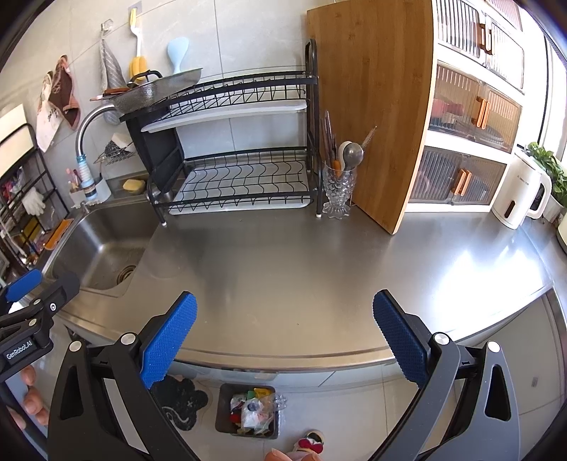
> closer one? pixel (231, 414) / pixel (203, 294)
pixel (203, 294)
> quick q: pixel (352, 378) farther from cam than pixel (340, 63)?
yes
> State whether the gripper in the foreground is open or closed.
Open
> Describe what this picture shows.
A kitchen with a mostly clear metal worktop, a sink and a black rack is seen between two blue-padded gripper fingers.
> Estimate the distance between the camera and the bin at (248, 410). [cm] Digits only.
54.4
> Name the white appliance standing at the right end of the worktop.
It is a white electric kettle.
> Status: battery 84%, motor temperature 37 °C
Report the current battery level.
The battery level is 84%.
